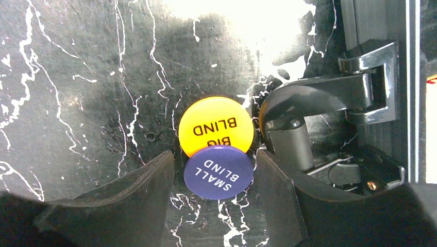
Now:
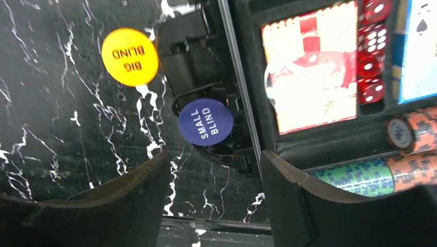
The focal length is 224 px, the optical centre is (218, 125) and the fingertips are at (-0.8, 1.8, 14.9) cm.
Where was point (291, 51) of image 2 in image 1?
out of view
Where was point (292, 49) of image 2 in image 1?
out of view
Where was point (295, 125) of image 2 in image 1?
out of view
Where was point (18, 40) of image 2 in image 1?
[62, 124]
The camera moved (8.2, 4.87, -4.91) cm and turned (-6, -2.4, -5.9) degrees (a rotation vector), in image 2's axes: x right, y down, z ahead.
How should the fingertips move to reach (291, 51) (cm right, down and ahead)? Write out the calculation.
In image 1: out of view, so can't triangulate
Estimated depth ≈ 16.0 cm
Right of the camera = (x - centre x) * depth / focal length = (291 - 218) * 16.0 / 224 = 5.2 cm
Down from the camera = (y - centre y) * depth / focal length = (51 - 125) * 16.0 / 224 = -5.3 cm
From the fingertips = (right, down, depth) - fingertips = (5.2, -5.3, 16.0) - (-0.8, 1.8, 14.9) = (6.0, -7.1, 1.1) cm
Between the fingers? no
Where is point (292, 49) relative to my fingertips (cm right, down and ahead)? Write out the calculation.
In image 1: out of view, so can't triangulate
Estimated depth ≈ 16.0 cm
Right of the camera = (x - centre x) * depth / focal length = (292 - 218) * 16.0 / 224 = 5.3 cm
Down from the camera = (y - centre y) * depth / focal length = (49 - 125) * 16.0 / 224 = -5.4 cm
From the fingertips = (right, down, depth) - fingertips = (5.3, -5.4, 16.0) - (-0.8, 1.8, 14.9) = (6.1, -7.2, 1.1) cm
Between the fingers? no
